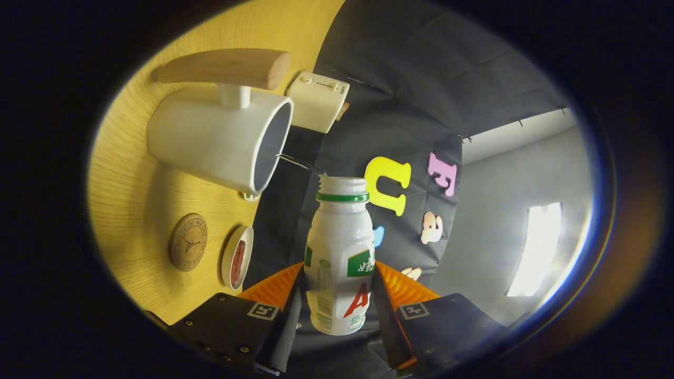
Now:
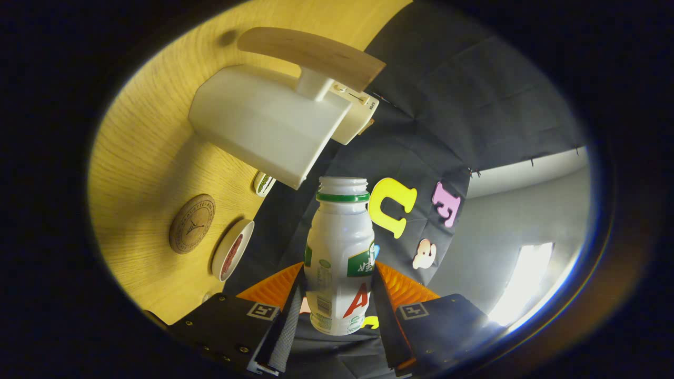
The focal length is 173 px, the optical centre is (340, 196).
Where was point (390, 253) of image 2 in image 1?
[396, 232]
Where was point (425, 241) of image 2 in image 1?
[429, 214]
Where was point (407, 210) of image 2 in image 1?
[405, 186]
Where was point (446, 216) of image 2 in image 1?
[445, 185]
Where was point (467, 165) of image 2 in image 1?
[457, 132]
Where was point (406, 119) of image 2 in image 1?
[385, 97]
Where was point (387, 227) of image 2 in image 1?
[388, 206]
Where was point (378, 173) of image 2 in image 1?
[368, 154]
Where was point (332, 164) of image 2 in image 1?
[320, 154]
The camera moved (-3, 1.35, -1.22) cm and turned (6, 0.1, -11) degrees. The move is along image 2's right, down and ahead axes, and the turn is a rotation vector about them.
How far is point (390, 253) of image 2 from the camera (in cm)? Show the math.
Same point in image 1: (396, 232)
Lens distortion: too large to triangulate
Depth ≈ 95.1 cm
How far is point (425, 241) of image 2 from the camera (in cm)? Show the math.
Same point in image 1: (429, 214)
Lens distortion: too large to triangulate
Depth ≈ 106.0 cm
